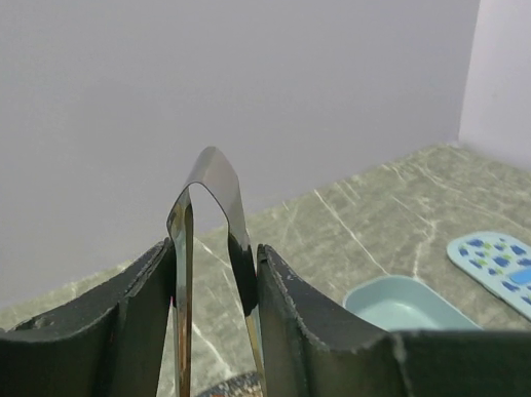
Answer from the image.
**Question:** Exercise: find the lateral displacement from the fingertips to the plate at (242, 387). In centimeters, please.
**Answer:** 1.7 cm right.

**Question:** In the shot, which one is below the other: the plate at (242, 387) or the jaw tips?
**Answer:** The plate at (242, 387).

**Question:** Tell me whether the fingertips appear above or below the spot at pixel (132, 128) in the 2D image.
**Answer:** Below.

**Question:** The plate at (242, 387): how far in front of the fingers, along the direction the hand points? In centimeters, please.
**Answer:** Around 2.8 cm.

